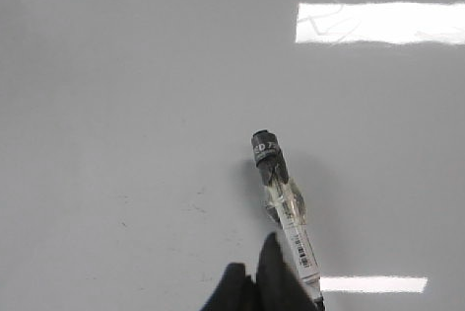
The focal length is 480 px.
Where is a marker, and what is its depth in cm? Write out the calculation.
Position in the image: (284, 203)
Opposite edges: (254, 134), (319, 283)
Size in the image = √((319 - 254)² + (283 - 134)²) = 163 px
Real size ≈ 11.8 cm
Distance from the camera = focal length · real size / size in the image = 480 · 11.8 / 163 = 34.7 cm
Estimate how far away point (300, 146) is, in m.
0.386
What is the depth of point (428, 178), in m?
0.385
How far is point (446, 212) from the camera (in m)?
0.379
